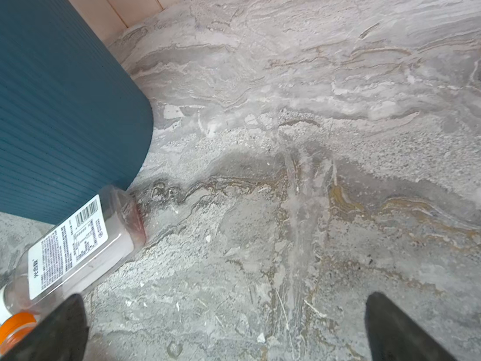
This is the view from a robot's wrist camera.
### Turn the photo upside down with a half-turn. Is the white-capped bottle seen at 97,239 then to the right or left of the orange-labelled bottle seen at 19,324?
A) left
B) right
A

### Which is nearer to bumping into the bottom border of the picture: the orange-labelled bottle seen at 19,324 or the white-capped bottle seen at 97,239?
A) the orange-labelled bottle
B) the white-capped bottle
A

### After spinning the image half a turn, is the white-capped bottle seen at 97,239 on the right-hand side?
A) yes
B) no
A

### If this photo were flipped upside down, would the white-capped bottle seen at 97,239 appear above the orange-labelled bottle seen at 19,324?
A) no
B) yes
A

### Which way should the camera turn, right or left, for the orange-labelled bottle seen at 19,324 to leave the frame before whatever is at the centre of the current view does?
A) right
B) left
A

